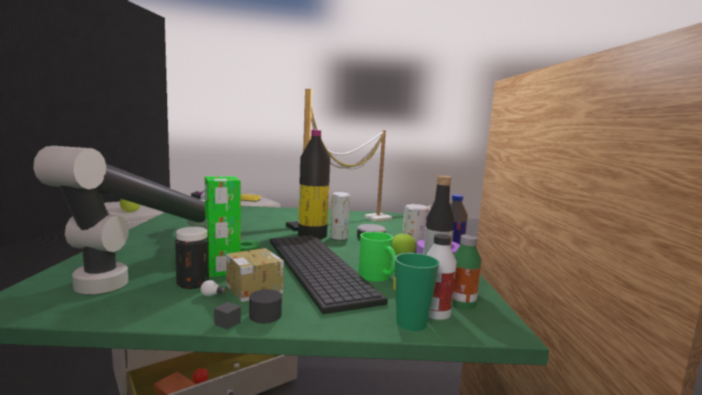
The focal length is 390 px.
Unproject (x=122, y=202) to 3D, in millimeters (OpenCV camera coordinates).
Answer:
(-898, 20, 1545)

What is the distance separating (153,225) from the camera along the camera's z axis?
46.89 inches

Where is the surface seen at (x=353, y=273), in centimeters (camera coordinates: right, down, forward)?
(0.6, 16.4, 84.1)

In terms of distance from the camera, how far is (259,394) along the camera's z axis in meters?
1.736

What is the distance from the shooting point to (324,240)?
3.691ft

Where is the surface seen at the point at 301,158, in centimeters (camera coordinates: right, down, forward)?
(-14.1, -11.0, 111.2)

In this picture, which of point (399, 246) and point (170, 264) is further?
point (399, 246)

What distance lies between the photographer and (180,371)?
1815 mm

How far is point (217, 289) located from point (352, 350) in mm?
282

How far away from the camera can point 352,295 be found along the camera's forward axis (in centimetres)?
73.3

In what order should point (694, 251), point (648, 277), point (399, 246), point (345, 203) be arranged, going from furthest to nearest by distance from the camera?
point (345, 203), point (399, 246), point (648, 277), point (694, 251)

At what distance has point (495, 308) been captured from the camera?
751mm

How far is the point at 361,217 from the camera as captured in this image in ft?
4.719

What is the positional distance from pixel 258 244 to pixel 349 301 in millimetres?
376

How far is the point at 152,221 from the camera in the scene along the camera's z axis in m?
1.234

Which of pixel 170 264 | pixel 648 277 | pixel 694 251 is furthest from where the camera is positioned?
pixel 170 264

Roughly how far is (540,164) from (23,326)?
1185mm

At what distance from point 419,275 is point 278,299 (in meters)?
0.237

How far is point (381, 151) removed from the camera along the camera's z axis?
1371 mm

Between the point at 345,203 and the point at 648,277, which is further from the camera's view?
the point at 345,203

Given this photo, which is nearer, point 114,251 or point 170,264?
point 114,251

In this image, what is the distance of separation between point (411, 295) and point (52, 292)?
650mm

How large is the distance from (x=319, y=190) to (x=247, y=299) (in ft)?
1.470
